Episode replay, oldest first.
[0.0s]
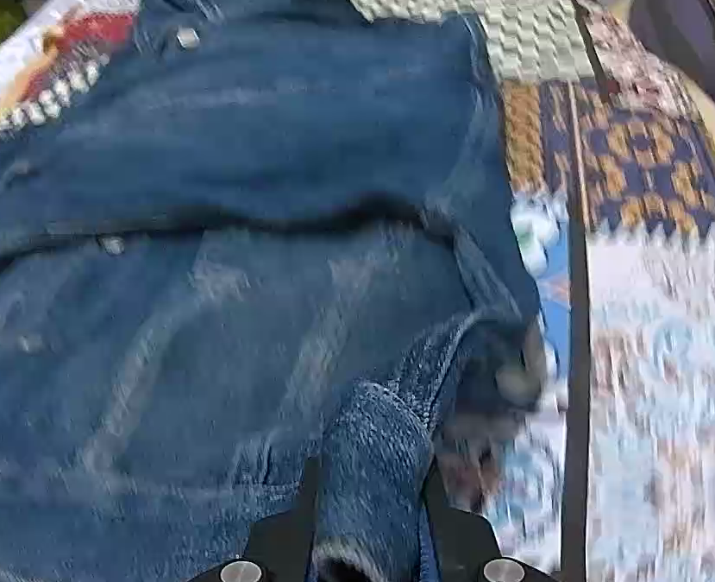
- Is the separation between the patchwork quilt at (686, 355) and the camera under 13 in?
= Yes
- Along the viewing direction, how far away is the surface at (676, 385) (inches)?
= 7.3
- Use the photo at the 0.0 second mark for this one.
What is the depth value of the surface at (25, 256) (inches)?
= 12.2
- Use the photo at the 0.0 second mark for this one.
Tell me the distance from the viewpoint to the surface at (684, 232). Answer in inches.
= 9.3
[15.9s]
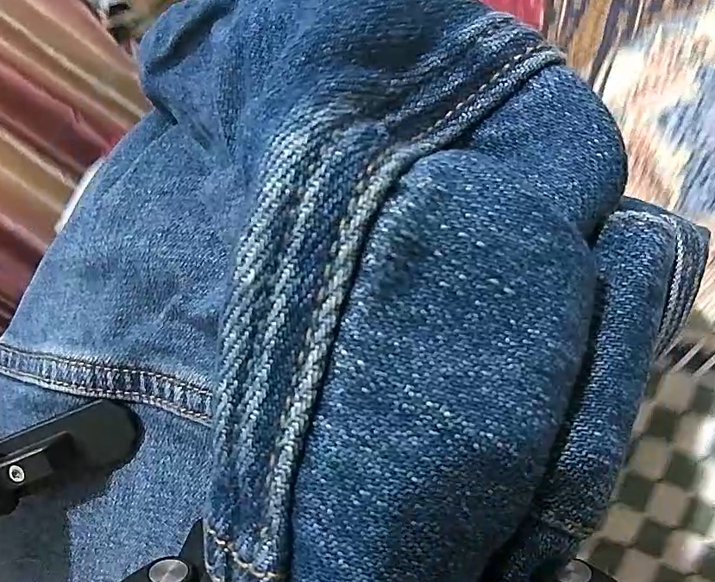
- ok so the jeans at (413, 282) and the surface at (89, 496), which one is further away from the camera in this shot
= surface at (89, 496)
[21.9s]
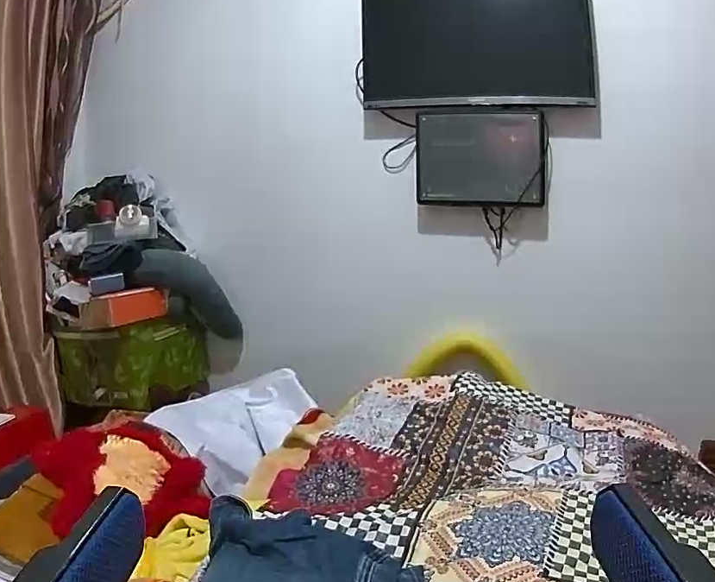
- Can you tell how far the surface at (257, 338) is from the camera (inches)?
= 79.4
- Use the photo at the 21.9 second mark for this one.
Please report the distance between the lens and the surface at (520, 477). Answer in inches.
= 30.5
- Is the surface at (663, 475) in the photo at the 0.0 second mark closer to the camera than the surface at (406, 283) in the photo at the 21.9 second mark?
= Yes
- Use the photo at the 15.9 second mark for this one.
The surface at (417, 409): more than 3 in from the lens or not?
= No
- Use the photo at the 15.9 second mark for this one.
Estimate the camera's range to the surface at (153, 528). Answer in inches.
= 5.2
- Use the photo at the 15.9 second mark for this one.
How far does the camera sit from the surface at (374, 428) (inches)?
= 2.5
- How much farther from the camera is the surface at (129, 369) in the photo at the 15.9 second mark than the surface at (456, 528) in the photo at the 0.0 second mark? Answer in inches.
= 2.3
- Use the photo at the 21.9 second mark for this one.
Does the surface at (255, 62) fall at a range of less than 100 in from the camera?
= Yes
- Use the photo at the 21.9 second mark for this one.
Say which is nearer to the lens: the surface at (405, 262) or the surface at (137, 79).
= surface at (405, 262)
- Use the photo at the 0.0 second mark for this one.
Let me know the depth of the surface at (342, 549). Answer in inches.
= 3.3
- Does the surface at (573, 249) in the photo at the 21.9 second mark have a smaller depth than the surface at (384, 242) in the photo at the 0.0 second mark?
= No
